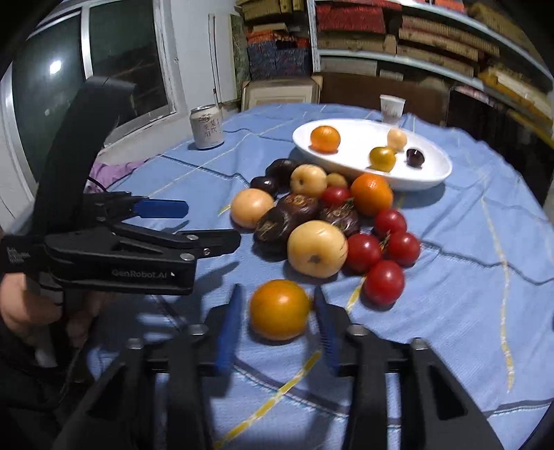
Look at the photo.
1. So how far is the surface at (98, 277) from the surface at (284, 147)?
~350 mm.
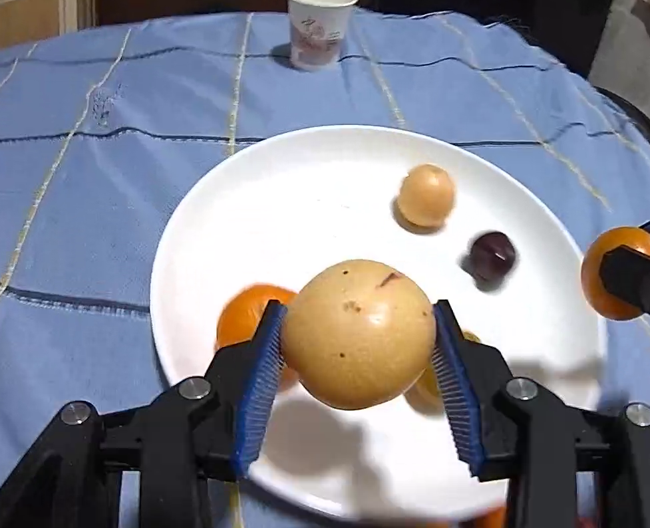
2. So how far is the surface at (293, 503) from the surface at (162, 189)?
~220 mm.
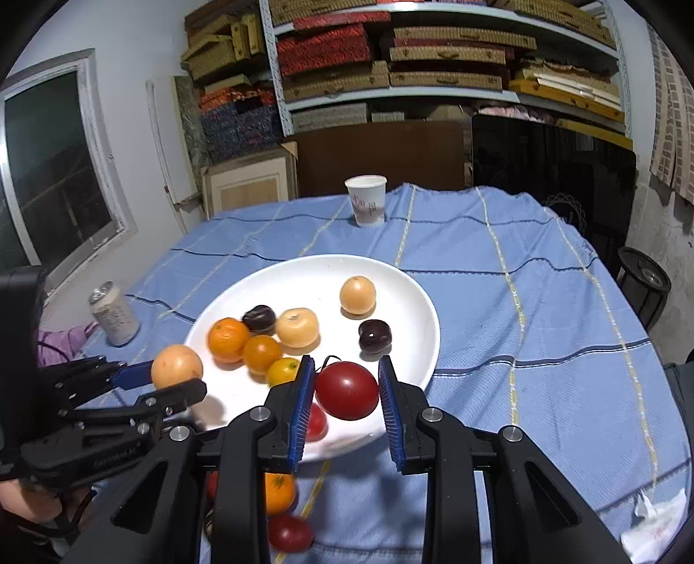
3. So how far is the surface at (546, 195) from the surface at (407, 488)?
~1318 mm.
